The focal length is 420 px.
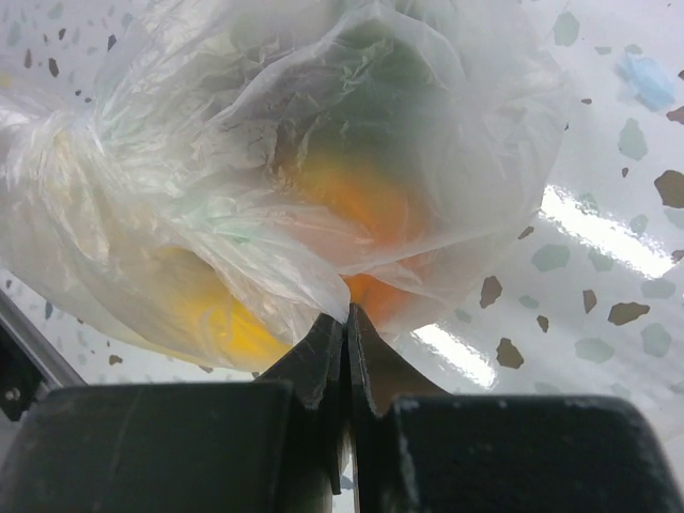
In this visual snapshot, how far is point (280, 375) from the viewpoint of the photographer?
0.276 ft

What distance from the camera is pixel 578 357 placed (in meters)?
0.245

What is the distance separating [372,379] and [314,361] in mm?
16

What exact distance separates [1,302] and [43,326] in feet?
0.250

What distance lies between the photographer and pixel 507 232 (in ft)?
0.812

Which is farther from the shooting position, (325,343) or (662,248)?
(662,248)

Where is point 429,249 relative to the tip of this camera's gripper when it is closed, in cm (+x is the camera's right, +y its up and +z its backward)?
(4.4, 2.5, -7.9)

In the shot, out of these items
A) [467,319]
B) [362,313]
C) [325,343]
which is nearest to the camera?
[325,343]

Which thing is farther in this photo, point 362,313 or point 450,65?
point 450,65

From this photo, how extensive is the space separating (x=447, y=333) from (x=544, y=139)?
13.2cm

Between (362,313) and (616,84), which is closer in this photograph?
(362,313)

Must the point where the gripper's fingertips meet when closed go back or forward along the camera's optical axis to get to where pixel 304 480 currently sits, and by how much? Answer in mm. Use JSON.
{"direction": "back", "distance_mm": 95}

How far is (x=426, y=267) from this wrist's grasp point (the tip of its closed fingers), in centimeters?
9.7

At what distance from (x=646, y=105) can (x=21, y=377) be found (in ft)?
1.978

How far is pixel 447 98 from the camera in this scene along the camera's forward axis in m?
0.234

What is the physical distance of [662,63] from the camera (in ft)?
0.724

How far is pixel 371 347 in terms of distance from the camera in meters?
0.101

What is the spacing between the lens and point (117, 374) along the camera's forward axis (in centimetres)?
40.5

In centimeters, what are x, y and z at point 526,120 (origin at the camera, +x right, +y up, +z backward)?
(10.1, 8.2, -23.9)

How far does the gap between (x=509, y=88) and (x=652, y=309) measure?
147 mm

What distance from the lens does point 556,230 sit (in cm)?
24.6

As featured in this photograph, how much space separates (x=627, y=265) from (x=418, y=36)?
172 mm

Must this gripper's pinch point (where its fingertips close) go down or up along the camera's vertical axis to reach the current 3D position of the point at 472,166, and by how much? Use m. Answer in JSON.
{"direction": "up", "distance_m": 0.073}

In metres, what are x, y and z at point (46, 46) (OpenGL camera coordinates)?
(-0.306, 0.218, -0.418)

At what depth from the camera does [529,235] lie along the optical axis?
0.826 ft

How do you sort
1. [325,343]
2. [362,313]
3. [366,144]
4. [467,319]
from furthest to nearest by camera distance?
[467,319] > [366,144] > [362,313] > [325,343]

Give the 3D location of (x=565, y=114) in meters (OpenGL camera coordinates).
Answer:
(0.124, 0.085, -0.239)
